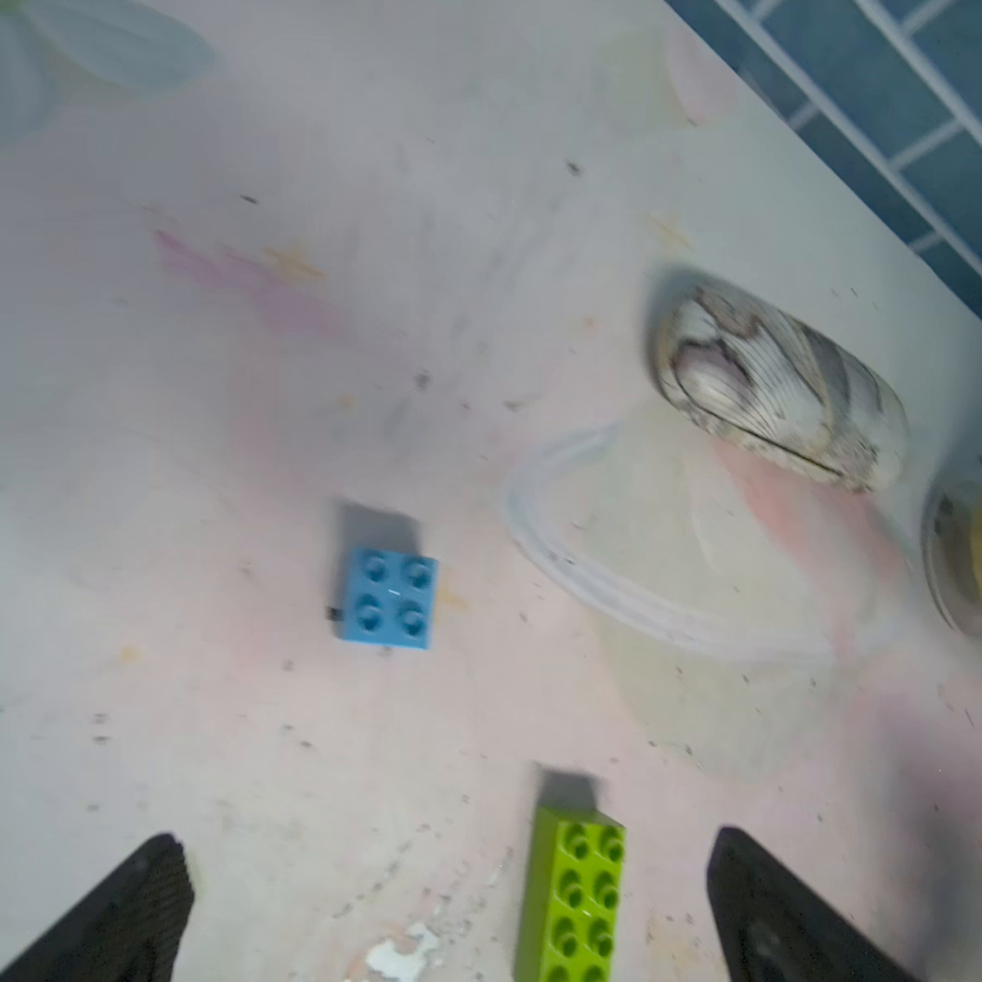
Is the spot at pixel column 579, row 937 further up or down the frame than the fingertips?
down
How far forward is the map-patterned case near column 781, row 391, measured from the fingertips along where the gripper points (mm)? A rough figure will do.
193 millimetres
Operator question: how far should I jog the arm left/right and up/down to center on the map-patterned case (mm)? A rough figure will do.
right: 157 millimetres and up: 24 millimetres
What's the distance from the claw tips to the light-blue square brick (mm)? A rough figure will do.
112 millimetres
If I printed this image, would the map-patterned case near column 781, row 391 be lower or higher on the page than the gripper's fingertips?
higher
